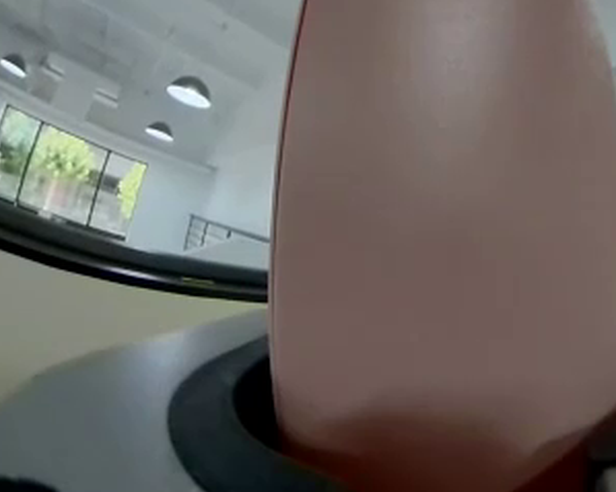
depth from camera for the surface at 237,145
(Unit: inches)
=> 204.2 inches
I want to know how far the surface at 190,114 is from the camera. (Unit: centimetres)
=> 544.4 centimetres
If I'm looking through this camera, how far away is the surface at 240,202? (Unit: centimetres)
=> 485.5 centimetres
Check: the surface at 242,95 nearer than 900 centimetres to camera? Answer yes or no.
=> yes
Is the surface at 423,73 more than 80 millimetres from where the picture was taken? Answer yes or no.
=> no
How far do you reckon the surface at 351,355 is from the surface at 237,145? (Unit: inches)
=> 216.3 inches
